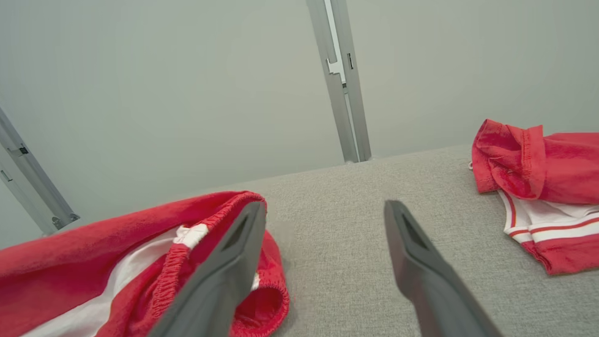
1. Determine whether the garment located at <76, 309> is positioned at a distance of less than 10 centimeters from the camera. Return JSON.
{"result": false}
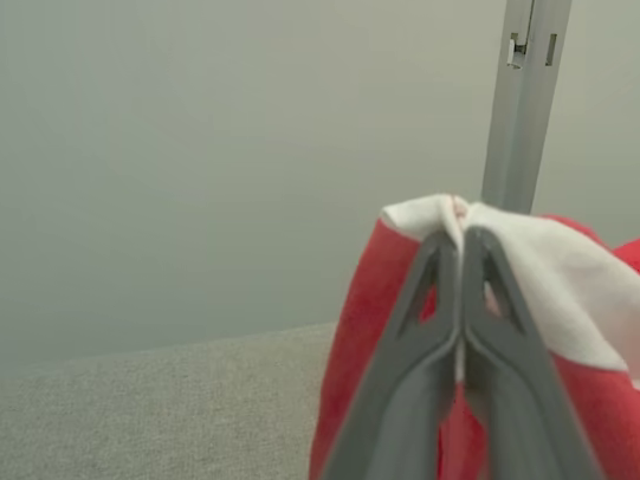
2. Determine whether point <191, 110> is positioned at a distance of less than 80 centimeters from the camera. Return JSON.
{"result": true}
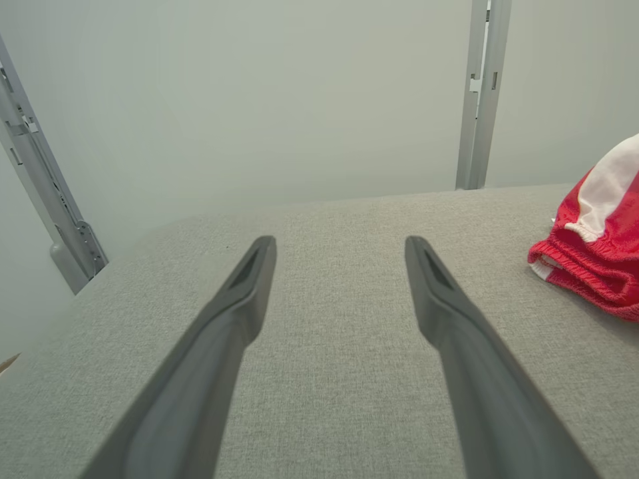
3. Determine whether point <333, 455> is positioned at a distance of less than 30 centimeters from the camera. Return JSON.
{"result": true}
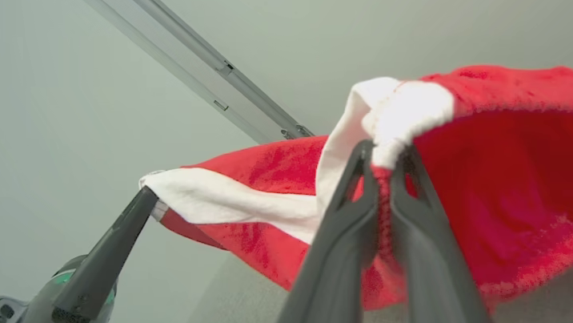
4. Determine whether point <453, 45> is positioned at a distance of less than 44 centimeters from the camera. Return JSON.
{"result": false}
